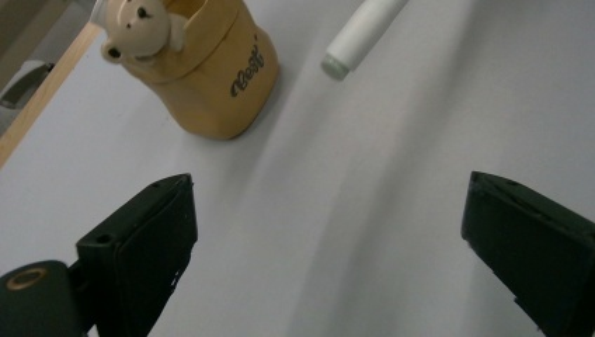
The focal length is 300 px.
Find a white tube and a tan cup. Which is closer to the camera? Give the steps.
White tube: pixel (368, 24), depth ≈ 10.4 cm
Tan cup: pixel (211, 80), depth ≈ 16.6 cm
Compare the depths: 10.4 < 16.6
Answer: white tube
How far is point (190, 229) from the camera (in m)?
0.09
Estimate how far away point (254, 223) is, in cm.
17.7
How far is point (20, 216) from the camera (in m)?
0.26
